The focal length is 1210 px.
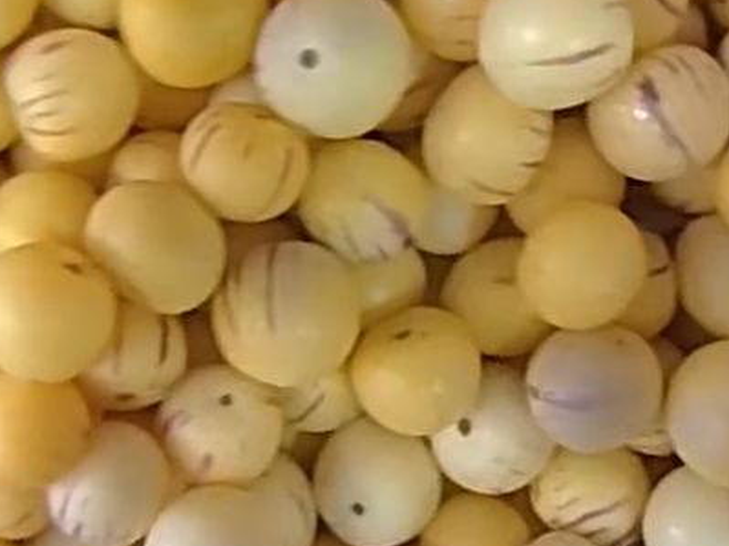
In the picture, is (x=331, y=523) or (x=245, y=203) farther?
(x=331, y=523)

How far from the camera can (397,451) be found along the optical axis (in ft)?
1.577

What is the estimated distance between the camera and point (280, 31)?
41.7 centimetres

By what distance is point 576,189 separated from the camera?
45.9 centimetres

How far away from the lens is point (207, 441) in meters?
0.447

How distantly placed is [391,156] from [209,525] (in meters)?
0.151

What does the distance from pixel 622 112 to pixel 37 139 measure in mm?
211

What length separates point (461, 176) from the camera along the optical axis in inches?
16.98

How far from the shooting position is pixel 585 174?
45.8cm

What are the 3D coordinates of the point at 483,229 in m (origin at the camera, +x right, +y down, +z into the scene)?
(0.047, -0.017, 0.480)

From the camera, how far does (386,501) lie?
0.483 meters

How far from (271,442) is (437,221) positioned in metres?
0.108

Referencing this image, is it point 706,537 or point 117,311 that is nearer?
point 117,311

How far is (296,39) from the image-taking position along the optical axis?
0.410 m

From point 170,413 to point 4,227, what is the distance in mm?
93

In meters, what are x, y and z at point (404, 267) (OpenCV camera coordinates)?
(0.016, -0.002, 0.488)

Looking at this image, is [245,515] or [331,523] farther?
[331,523]

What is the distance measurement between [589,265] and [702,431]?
7.6 cm

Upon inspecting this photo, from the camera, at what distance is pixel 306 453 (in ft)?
1.684

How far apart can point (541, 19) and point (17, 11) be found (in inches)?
7.59

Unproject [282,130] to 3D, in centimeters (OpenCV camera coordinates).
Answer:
(-2.9, -5.0, 41.7)
